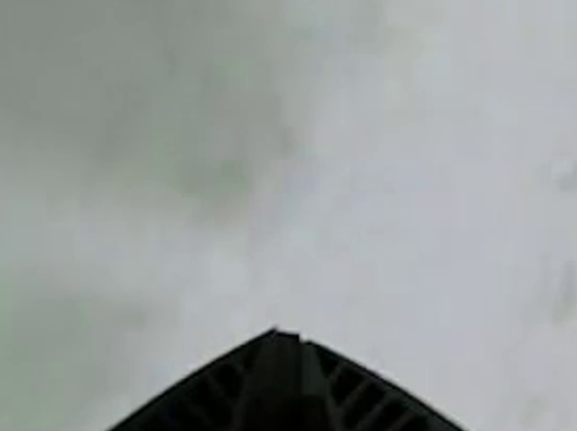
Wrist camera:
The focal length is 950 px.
**What's the camera's distance to the surface at (36, 162)? Round it.**
6 inches.

**2 inches: is the surface at (247, 368) farther than that from the camera? Write 1 for yes and 0 for no.**
1

**Quick one: depth of the surface at (415, 22)? Round it.**
6 inches.

**What is the depth value of the surface at (163, 417)? Round it.**
4 inches.

**How far away from the viewer does the surface at (525, 181) sit? Round it.**
6 inches.

